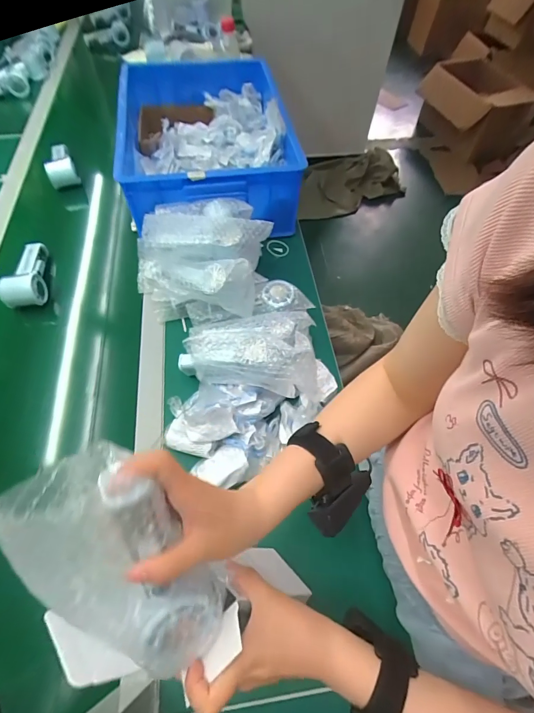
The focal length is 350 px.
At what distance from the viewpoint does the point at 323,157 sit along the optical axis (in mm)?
2149

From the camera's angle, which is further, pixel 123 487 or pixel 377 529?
pixel 377 529

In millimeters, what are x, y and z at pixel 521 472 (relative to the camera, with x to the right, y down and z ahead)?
(129, 59, 178)

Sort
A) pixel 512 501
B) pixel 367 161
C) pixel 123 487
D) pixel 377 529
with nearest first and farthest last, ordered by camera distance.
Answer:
1. pixel 512 501
2. pixel 123 487
3. pixel 377 529
4. pixel 367 161

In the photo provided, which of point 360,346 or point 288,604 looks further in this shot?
point 360,346

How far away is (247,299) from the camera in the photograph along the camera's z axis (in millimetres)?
621

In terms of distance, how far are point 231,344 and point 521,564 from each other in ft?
1.34

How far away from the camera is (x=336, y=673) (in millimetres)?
274

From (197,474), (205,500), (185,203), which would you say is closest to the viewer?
(205,500)

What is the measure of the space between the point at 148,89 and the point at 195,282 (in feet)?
1.97

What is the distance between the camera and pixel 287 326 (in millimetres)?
568

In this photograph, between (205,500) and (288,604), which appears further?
(288,604)

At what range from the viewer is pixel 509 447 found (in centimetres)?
18.2

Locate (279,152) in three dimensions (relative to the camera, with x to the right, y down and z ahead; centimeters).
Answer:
(2.5, -42.2, 73.2)

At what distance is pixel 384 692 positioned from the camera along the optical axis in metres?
0.27

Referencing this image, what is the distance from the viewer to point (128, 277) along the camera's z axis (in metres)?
1.39

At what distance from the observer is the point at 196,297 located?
0.60m

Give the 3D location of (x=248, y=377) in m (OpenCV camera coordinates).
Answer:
(-0.028, 0.032, 0.536)

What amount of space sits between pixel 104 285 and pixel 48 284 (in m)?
0.76

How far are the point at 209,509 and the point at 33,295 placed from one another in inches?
22.65

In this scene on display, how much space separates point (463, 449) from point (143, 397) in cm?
56.8

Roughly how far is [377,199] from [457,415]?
221.9cm

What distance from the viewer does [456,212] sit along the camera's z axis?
0.803 feet
